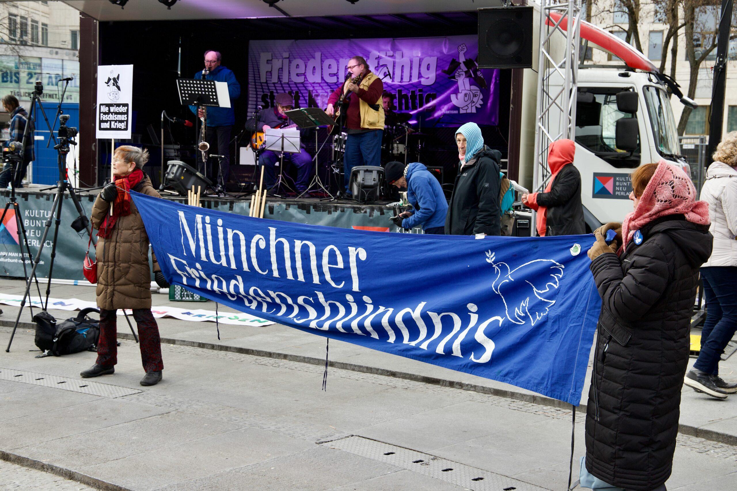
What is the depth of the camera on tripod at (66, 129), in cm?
778.1
